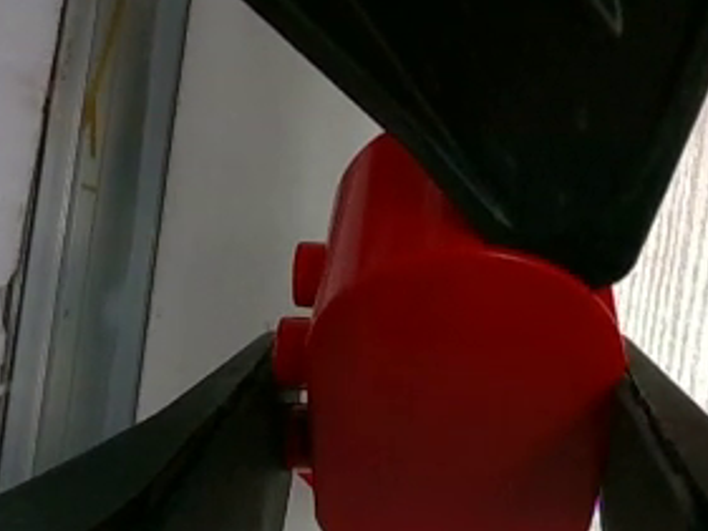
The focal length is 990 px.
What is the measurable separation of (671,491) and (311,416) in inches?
2.14

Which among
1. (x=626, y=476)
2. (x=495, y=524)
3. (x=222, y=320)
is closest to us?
(x=626, y=476)

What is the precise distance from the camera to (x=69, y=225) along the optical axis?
322 mm

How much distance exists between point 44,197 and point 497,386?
9.20 inches

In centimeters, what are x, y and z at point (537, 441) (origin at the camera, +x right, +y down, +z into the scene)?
(2.4, 2.3, 12.5)

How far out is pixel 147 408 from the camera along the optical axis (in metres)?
0.318

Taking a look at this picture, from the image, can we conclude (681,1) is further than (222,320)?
No

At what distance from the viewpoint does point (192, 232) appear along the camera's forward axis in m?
0.319

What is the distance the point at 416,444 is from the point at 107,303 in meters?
0.212

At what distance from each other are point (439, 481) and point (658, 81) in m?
0.062

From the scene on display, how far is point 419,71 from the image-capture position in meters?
0.097

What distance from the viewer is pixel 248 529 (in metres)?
0.118

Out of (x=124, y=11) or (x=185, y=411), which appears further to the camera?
(x=124, y=11)

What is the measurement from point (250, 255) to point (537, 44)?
9.06 inches

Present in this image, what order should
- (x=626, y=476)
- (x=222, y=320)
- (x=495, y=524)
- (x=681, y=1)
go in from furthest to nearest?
(x=222, y=320) → (x=495, y=524) → (x=626, y=476) → (x=681, y=1)

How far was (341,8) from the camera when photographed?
3.62 inches

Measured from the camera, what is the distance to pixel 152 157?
12.68 inches

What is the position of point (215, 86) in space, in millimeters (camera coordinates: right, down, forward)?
(-43, -57, 321)

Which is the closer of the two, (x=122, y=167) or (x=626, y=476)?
(x=626, y=476)

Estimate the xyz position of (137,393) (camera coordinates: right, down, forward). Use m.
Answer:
(-0.066, 0.040, 0.319)

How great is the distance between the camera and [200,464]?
10.0 centimetres

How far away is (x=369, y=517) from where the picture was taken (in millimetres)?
136
